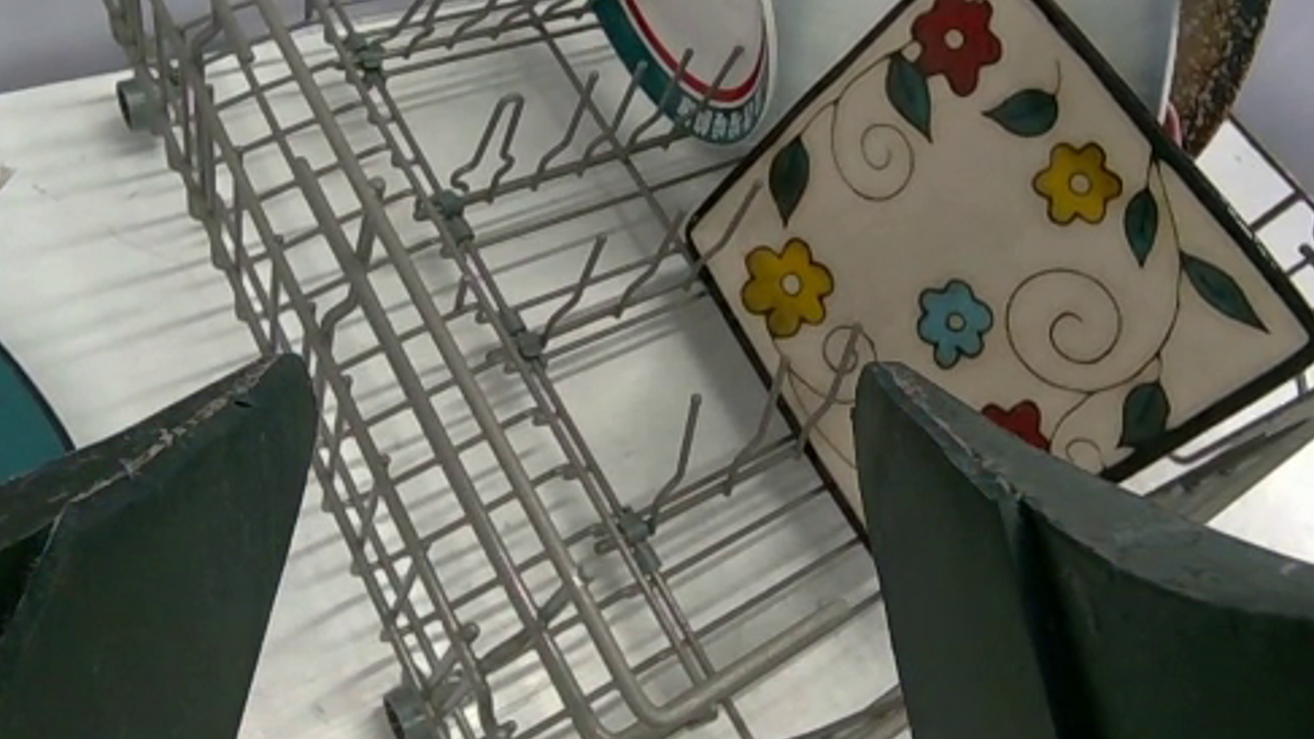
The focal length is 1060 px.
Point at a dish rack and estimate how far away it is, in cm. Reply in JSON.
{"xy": [621, 589], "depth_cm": 46.1}
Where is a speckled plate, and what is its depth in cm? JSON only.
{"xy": [1220, 22], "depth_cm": 45.4}
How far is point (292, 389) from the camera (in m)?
0.142
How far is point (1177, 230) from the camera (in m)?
0.394
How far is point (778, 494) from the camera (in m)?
0.529
